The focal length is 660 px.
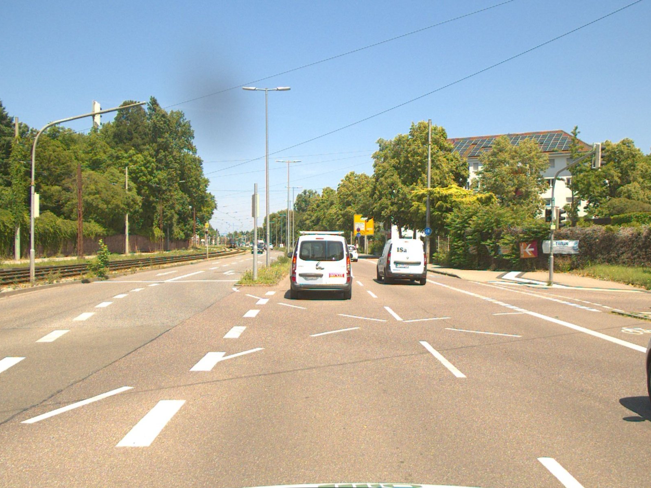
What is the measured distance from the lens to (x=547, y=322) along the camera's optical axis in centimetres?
1341

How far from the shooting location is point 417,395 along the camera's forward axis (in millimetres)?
6700

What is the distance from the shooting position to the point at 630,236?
32163 millimetres

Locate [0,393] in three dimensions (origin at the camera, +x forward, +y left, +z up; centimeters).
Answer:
(684, 336, -147)

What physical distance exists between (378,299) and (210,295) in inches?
197

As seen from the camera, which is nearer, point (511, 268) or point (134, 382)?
point (134, 382)

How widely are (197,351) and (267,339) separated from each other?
1432 millimetres

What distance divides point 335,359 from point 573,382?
9.72 feet

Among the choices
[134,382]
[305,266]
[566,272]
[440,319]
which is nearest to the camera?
[134,382]

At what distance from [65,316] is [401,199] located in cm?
6451

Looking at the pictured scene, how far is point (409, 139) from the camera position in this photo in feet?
261

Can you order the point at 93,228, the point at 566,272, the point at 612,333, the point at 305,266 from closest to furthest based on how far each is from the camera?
the point at 612,333, the point at 305,266, the point at 566,272, the point at 93,228

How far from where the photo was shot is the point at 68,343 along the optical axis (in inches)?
406

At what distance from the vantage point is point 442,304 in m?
17.2

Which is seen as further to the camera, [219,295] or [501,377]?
[219,295]

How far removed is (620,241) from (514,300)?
649 inches

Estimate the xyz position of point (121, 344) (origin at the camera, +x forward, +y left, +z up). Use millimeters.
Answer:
(10033, 3103, -1458)

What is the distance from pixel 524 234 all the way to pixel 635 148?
2004 inches

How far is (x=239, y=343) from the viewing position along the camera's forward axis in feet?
33.4

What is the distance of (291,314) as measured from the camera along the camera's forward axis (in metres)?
14.4

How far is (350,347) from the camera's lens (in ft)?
32.0

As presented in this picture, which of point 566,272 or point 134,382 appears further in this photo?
point 566,272

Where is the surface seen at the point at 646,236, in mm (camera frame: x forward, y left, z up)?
(31653, -15568, 352)
